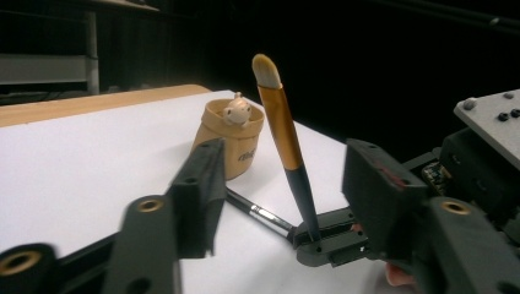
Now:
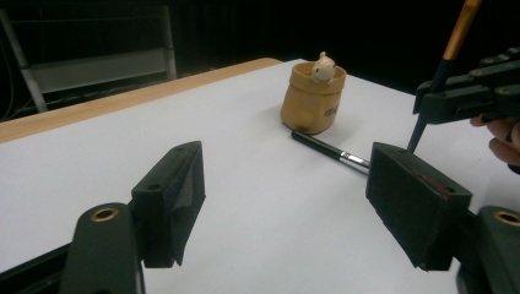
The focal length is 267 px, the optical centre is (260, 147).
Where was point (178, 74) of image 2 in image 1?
[102, 86]
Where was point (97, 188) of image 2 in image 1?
out of view
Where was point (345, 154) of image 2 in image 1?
[255, 208]
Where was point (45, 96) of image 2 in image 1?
out of view
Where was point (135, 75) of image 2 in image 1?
[46, 81]
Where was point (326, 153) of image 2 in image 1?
[236, 205]
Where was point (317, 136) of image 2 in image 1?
[228, 183]
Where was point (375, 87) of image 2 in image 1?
[299, 128]
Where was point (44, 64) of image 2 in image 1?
out of view
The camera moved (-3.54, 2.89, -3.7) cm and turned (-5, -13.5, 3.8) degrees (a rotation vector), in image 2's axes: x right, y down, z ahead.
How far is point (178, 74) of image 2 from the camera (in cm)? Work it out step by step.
In image 1: (102, 86)
Lens distortion: small
With the camera's turn undone = (102, 86) rotated by (5, 13.5, -3.8) degrees = (172, 76)
Disparity in x = 172 - 178 = -6 px, too small to triangulate
Depth: about 182.5 cm
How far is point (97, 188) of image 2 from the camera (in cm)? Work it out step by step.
In image 1: out of view, so can't triangulate
Depth: about 25.3 cm
